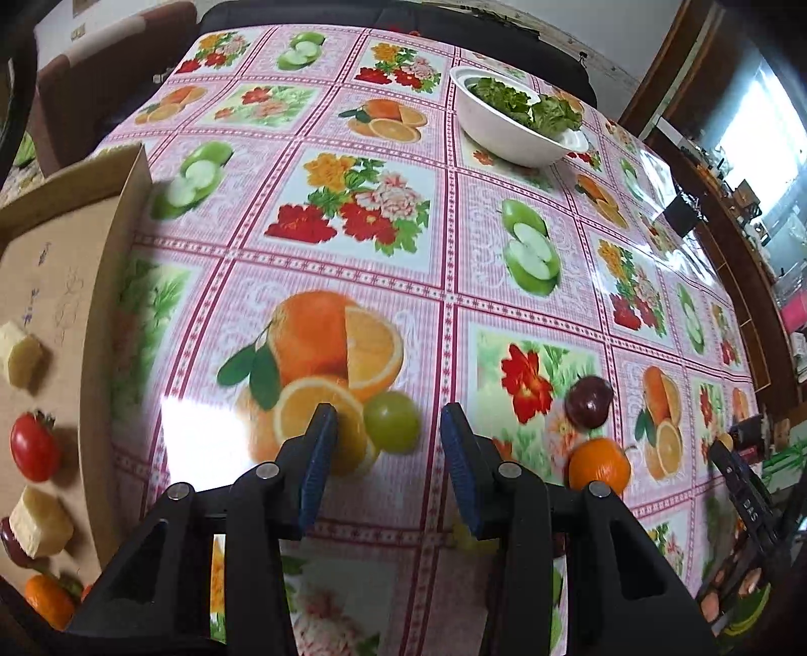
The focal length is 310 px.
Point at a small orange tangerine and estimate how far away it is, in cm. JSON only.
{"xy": [599, 465], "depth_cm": 11.0}
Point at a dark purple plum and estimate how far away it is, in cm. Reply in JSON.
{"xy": [589, 401], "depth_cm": 13.3}
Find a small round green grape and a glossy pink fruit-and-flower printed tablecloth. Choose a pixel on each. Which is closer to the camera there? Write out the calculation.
Small round green grape: at (393, 421), depth ≈ 12.7 cm
Glossy pink fruit-and-flower printed tablecloth: at (454, 242), depth ≈ 18.4 cm
Compare the depths: 12.7 < 18.4
Closer to the camera: small round green grape
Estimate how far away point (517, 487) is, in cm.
6.7
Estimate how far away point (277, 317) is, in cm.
14.3
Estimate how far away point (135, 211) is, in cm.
13.8
